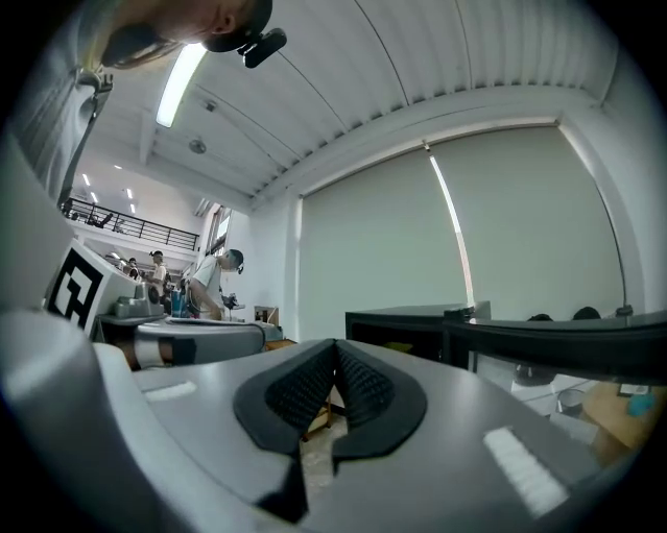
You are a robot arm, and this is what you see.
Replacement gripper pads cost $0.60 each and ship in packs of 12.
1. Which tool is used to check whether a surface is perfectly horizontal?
A spirit level
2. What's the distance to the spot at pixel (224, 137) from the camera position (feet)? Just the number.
4.4
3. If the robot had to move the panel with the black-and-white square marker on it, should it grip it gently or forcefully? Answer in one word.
Gently
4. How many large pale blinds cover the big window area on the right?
Two
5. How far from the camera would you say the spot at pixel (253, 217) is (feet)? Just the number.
8.5
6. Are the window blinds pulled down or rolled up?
Pulled down
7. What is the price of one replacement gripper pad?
$0.60
